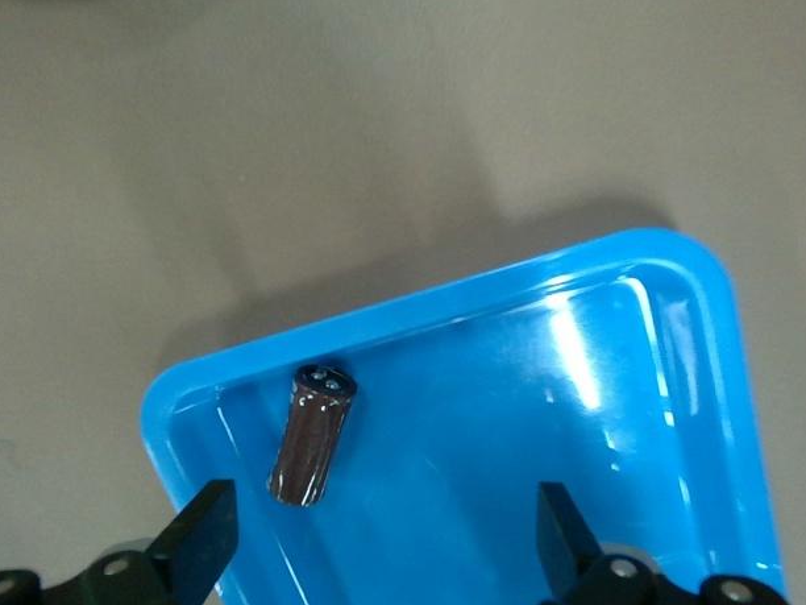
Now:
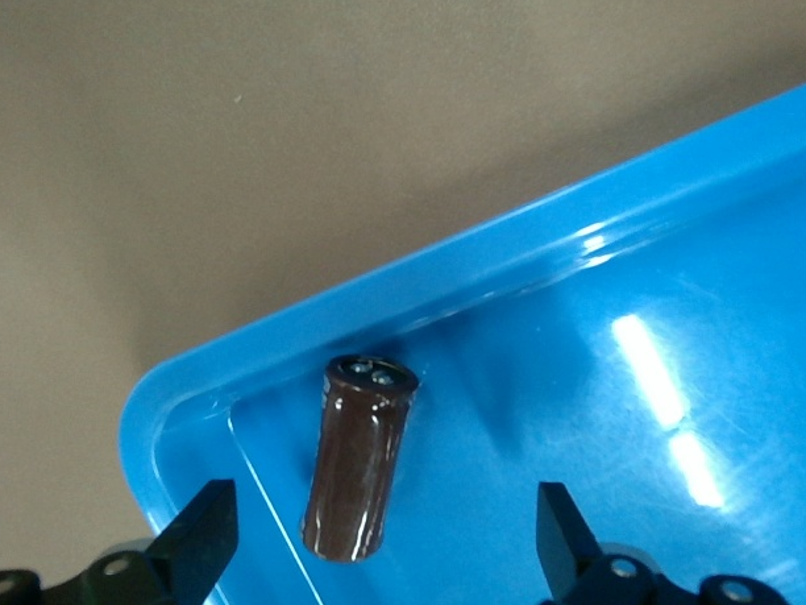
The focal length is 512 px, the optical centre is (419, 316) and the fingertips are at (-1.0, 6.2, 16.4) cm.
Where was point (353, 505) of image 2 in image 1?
[306, 468]
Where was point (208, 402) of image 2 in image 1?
[207, 392]
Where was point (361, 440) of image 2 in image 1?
[315, 426]
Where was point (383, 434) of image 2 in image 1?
[330, 423]
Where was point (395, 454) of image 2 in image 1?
[337, 437]
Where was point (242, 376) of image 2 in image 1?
[235, 378]
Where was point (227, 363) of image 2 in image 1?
[225, 368]
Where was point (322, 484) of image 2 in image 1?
[286, 453]
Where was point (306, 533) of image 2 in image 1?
[272, 485]
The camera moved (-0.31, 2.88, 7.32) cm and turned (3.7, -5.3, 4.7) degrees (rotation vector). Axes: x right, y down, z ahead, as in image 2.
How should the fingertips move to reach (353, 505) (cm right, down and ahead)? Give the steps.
Match in image 1: (306, 468)
Lens distortion: small
Without the rotation = (306, 468) rotated by (-3.7, 5.3, -4.7) degrees = (367, 509)
Disparity in x = 367 − 353 = 14 px
Pixels from centre = 367 − 419 = -52 px
Depth = (focal length × move right − pixels from centre × move ahead) ÷ disparity = (512 × (-0.31) − (-52) × 7.32) ÷ 14 = (-158.72 − (-380.64)) ÷ 14 = 221.92 ÷ 14 = 15.9 cm
Right of the camera = (x − centre x) × depth ÷ focal length = (353 − 419) × 15.9 ÷ 512 = -2.0 cm
Down from the camera = (y − centre y) × depth ÷ focal length = (505 − 316) × 15.9 ÷ 512 = 5.9 cm
Offset = (right, down, depth) − fingertips = (-2.0, 5.9, 15.9) − (-1.0, 6.2, 16.4) = (-1.0, -0.3, -0.5) cm
Is that point where the fingertips would close? yes
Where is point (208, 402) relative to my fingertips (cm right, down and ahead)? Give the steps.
Match in image 1: (207, 392)
Lens distortion: small
Without the rotation = (207, 392) rotated by (-3.7, 5.3, -4.7) degrees = (266, 438)
Disparity in x = 266 − 208 = 58 px
Pixels from centre = 266 − 419 = -153 px
Depth = (focal length × move right − pixels from centre × move ahead) ÷ disparity = (512 × (-0.31) − (-153) × 7.32) ÷ 58 = (-158.72 − (-1119.96)) ÷ 58 = 961.24 ÷ 58 = 16.6 cm
Right of the camera = (x − centre x) × depth ÷ focal length = (208 − 419) × 16.6 ÷ 512 = -6.8 cm
Down from the camera = (y − centre y) × depth ÷ focal length = (402 − 316) × 16.6 ÷ 512 = 2.8 cm
Offset = (right, down, depth) − fingertips = (-6.8, 2.8, 16.6) − (-1.0, 6.2, 16.4) = (-5.8, -3.4, 0.2) cm
Is that point where the fingertips would close? no
